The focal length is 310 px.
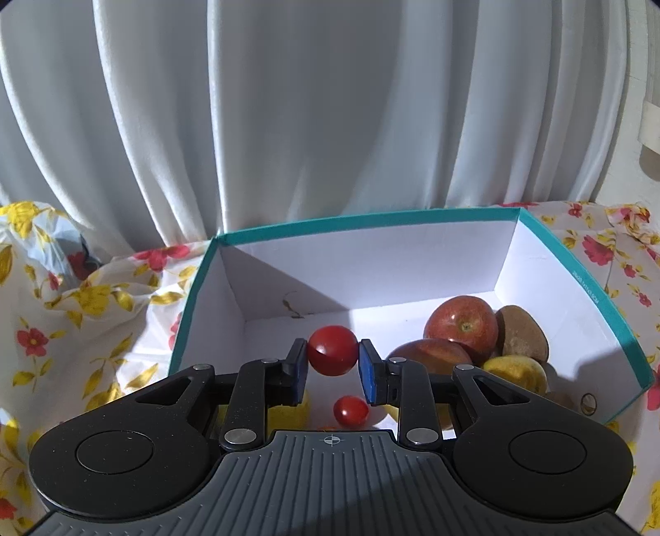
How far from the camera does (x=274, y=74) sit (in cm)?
29.2

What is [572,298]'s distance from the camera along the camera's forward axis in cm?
19.3

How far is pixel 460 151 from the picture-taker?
41.2 centimetres

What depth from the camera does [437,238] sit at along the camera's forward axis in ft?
0.873

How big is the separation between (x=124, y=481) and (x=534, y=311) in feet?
1.034

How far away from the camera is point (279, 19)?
247mm

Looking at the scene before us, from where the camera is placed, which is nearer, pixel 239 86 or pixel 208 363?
pixel 208 363

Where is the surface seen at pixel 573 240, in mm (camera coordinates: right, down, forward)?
(387, -49, 377)

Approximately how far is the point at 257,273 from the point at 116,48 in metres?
0.295

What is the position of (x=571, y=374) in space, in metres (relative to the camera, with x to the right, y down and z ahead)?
(0.204, 0.087, 0.191)

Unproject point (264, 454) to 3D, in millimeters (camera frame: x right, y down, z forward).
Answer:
(-14, 38, 55)

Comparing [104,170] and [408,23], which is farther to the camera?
[104,170]

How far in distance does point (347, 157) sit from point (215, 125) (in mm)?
179

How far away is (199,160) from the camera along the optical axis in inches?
13.71

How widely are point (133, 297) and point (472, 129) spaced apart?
0.509 metres

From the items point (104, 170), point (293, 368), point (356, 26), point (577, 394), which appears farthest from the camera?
point (104, 170)

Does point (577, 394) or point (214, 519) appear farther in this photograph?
point (577, 394)

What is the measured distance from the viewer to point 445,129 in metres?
0.385

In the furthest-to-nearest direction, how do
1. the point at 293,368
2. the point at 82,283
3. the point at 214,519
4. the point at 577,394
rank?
the point at 82,283, the point at 577,394, the point at 293,368, the point at 214,519

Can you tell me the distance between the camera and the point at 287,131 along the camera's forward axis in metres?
0.346

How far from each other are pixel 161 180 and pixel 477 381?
0.386m

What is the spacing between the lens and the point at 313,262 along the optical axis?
10.70 inches

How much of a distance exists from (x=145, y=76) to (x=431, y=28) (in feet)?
1.124
